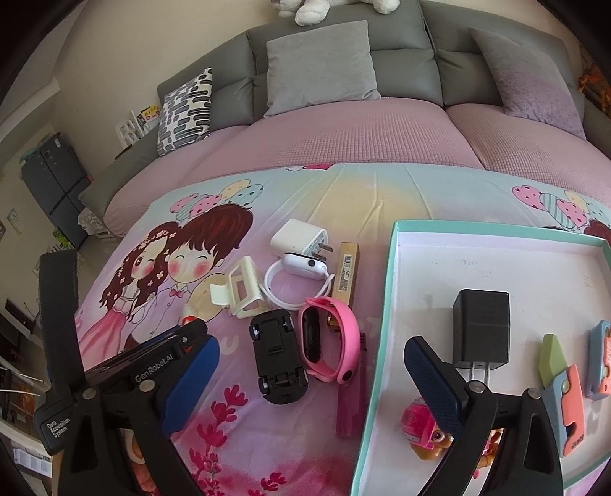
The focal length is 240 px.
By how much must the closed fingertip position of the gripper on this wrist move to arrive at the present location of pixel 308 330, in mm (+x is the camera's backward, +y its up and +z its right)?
(-44, -10, -2)

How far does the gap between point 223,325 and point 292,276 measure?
8.5 cm

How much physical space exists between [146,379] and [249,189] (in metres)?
0.324

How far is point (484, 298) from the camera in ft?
0.420

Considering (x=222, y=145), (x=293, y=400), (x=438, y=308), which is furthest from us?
(x=222, y=145)

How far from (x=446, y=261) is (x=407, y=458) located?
165 mm

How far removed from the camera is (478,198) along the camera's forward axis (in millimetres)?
224

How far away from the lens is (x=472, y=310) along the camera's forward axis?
12.8 centimetres

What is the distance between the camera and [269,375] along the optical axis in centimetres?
15.5

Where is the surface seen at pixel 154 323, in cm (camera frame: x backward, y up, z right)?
(-24.2, -6.7, -19.4)

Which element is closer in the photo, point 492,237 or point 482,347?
point 482,347

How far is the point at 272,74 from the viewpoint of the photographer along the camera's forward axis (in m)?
0.622

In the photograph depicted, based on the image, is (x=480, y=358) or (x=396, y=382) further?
(x=396, y=382)

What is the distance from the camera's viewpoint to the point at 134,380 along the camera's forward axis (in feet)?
0.290

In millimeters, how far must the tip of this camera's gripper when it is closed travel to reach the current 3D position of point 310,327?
46

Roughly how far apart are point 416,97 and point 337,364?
87.8 centimetres

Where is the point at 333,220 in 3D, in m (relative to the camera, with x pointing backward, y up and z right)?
(-0.260, 0.055, 0.026)

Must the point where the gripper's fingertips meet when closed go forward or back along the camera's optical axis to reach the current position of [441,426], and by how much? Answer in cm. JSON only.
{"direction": "back", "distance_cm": 6.4}

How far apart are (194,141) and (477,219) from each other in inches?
43.02

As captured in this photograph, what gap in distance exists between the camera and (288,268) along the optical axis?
20.4 cm

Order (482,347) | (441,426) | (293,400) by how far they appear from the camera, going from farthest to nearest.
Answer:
1. (293,400)
2. (482,347)
3. (441,426)

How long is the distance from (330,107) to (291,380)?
709mm

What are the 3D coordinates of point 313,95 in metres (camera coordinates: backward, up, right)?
(-0.610, 0.565, 0.013)

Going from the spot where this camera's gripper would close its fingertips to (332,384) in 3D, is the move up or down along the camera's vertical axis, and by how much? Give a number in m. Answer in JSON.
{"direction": "down", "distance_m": 0.048}

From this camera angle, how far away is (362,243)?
9.08 inches

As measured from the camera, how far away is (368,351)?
166 millimetres

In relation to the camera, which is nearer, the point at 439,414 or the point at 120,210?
the point at 439,414
